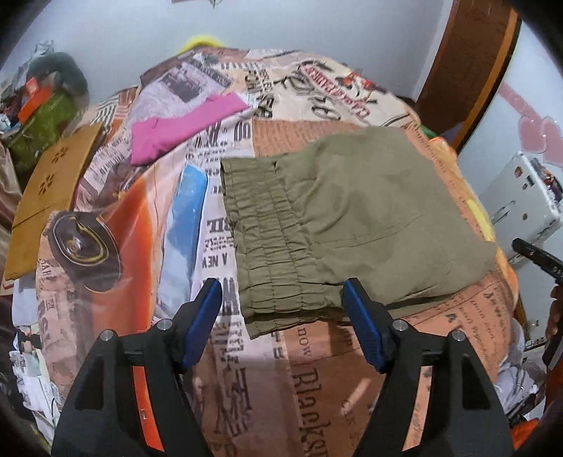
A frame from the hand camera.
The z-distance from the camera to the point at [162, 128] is 14.9 in.
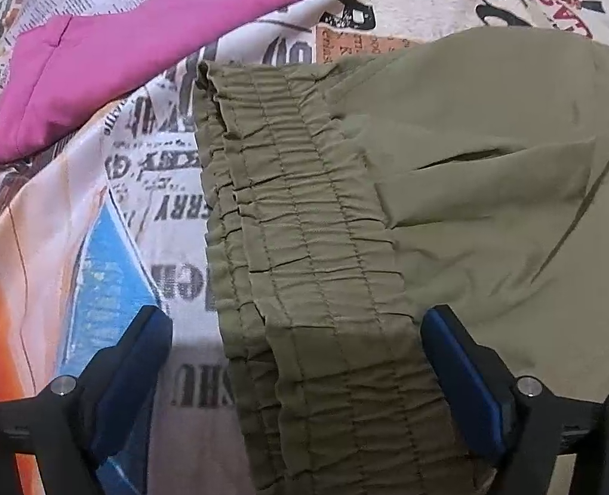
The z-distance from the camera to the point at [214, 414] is 4.0 in.
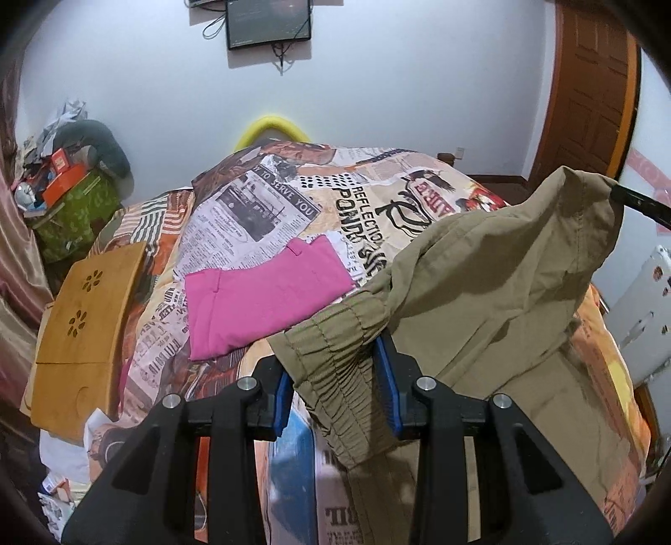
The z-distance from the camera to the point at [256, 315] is 13.1 in.
